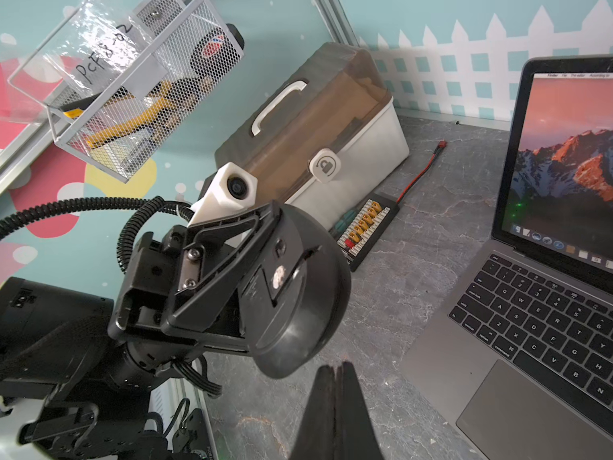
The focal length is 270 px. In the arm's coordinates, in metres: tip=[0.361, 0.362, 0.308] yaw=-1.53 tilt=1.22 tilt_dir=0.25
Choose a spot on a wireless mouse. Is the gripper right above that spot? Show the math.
Wireless mouse: pixel (301, 308)
Spot straight below the gripper: (472, 450)
Offset right in the image ~ -0.007 m
Offset up in the image ~ 0.023 m
Image right, in the arm's axes = (cos(yaw), sin(yaw)) = (cos(-1.53), sin(-1.53)) = (0.041, -0.999)
Image up, in the arm's axes = (-sin(yaw), cos(yaw)) = (0.999, 0.041)
Move = offset right * image right + offset up * image up = -0.007 * (0.041, -0.999) + 0.023 * (0.999, 0.041) = (0.023, 0.008) m
New position = tip + move = (0.361, 0.362) + (0.023, 0.008) = (0.384, 0.370) m
Distance to move = sqrt(0.023**2 + 0.008**2) = 0.024 m
Lined up (within 0.02 m)? 0.024 >= 0.02, so no
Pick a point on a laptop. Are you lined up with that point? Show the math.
Laptop: pixel (581, 332)
Spot straight below the gripper: (472, 450)
Offset right in the image ~ 0.137 m
Offset up in the image ~ 0.088 m
Image right, in the arm's axes = (cos(yaw), sin(yaw)) = (cos(-1.53), sin(-1.53)) = (0.041, -0.999)
Image up, in the arm's axes = (-sin(yaw), cos(yaw)) = (0.999, 0.041)
Move = offset right * image right + offset up * image up = 0.137 * (0.041, -0.999) + 0.088 * (0.999, 0.041) = (0.094, -0.133) m
New position = tip + move = (0.361, 0.362) + (0.094, -0.133) = (0.455, 0.229) m
Distance to move = sqrt(0.094**2 + (-0.133)**2) = 0.163 m
Lined up (within 0.02 m)? 0.163 >= 0.02, so no
